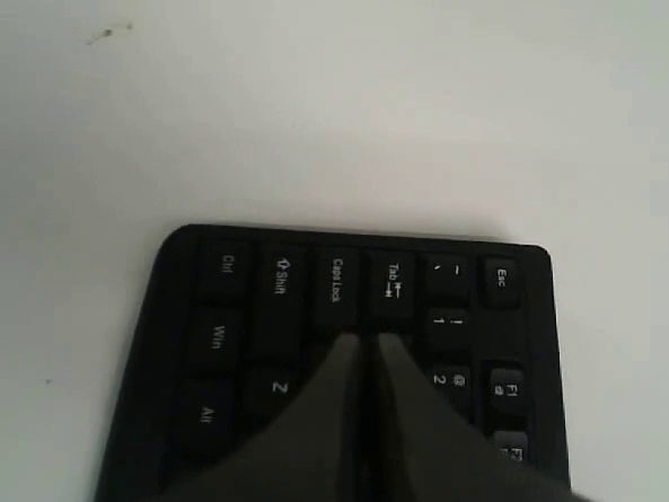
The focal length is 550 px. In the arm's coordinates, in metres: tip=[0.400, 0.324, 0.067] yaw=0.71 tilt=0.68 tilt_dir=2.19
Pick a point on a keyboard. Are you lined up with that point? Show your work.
Keyboard: at (244, 304)
Going straight down, the gripper lands at: (345, 415)
Gap right in the picture ≈ -0.034 m
Gap up in the picture ≈ 0.034 m
Picture right, in the arm's axes = (cos(yaw), sin(yaw)) = (cos(0.71), sin(0.71)) = (0.758, 0.652)
Picture up, in the arm's axes = (-sin(yaw), cos(yaw)) = (-0.652, 0.758)
Move = gap right * picture right + gap up * picture up = -0.034 * (0.758, 0.652) + 0.034 * (-0.652, 0.758) = (-0.048, 0.004) m
Goal = tip + move = (0.400, 0.324) + (-0.048, 0.004) = (0.352, 0.328) m
Length of the move = sqrt((-0.048)^2 + 0.004^2) = 0.048 m
Lined up (within 0.02 m)? 0.048 >= 0.02, so no
